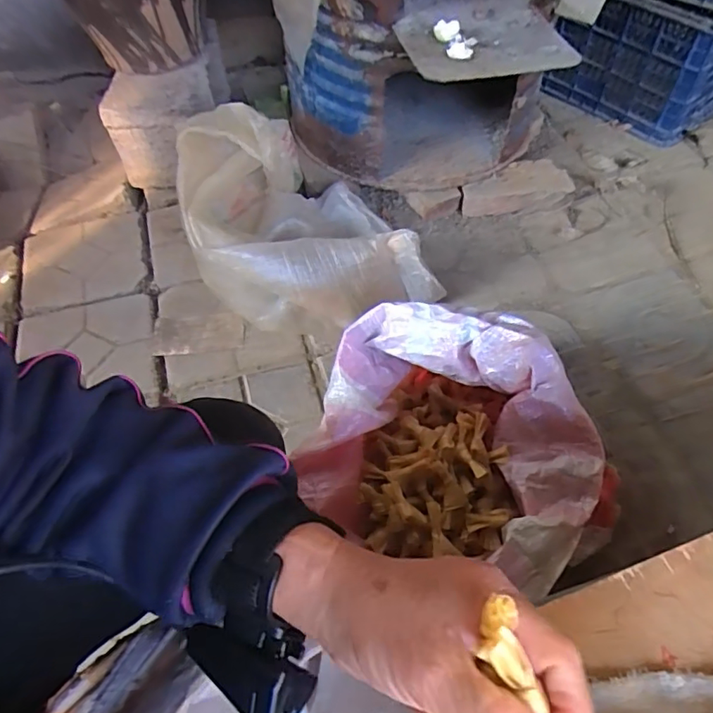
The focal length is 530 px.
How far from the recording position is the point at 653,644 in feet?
0.96

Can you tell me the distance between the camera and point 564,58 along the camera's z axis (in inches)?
29.92

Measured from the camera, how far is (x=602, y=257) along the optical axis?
106.6 cm

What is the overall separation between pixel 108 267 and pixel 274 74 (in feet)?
2.30

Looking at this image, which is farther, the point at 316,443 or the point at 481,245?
the point at 481,245

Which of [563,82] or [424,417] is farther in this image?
[563,82]

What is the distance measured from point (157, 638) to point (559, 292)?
88.4cm

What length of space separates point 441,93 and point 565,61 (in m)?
0.46

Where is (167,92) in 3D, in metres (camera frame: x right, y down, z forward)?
(-0.368, -0.514, 1.045)

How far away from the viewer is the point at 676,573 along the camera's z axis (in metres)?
0.31

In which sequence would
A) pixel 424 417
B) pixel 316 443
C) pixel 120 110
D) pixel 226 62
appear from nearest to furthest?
1. pixel 316 443
2. pixel 424 417
3. pixel 120 110
4. pixel 226 62

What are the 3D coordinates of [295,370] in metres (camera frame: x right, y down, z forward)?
(-0.106, 0.024, 0.928)

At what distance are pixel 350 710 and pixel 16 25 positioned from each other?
156.5 centimetres

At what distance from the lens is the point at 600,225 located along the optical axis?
3.649 feet

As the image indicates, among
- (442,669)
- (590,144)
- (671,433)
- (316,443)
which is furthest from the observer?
(590,144)

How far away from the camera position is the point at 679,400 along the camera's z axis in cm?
88.5

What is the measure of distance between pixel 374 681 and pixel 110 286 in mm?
979

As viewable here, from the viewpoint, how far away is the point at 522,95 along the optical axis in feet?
3.28

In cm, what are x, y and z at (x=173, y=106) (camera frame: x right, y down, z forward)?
(-35.0, -47.9, 102.9)

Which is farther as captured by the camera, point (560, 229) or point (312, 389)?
point (560, 229)

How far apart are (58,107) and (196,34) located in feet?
1.76

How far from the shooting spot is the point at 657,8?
1087 millimetres

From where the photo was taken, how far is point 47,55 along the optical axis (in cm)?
130.9
